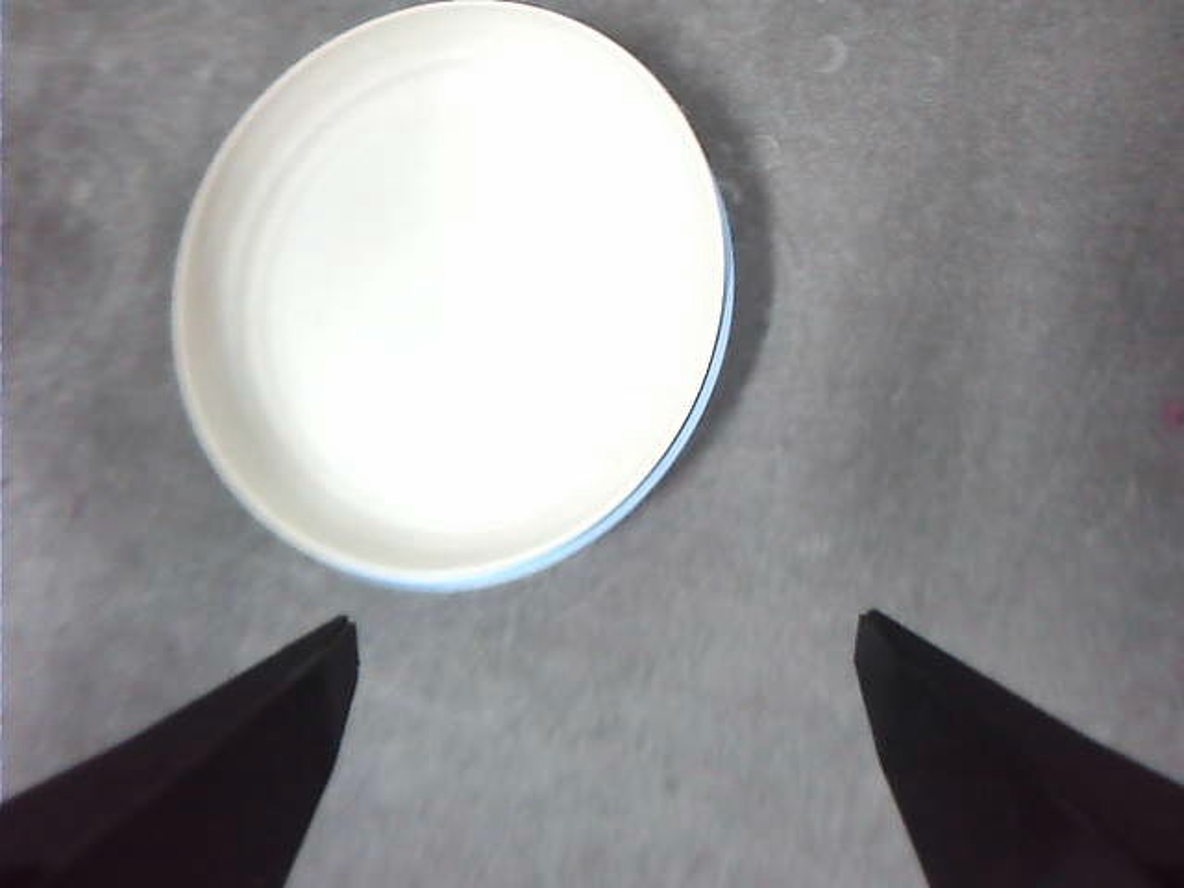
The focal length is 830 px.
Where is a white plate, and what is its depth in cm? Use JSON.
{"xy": [446, 298], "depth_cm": 32.0}
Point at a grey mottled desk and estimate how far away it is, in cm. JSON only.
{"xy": [962, 369], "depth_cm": 27.3}
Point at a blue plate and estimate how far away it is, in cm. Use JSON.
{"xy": [711, 382], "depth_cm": 27.0}
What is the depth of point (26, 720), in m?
0.34
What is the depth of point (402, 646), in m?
0.31
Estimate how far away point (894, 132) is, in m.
0.29
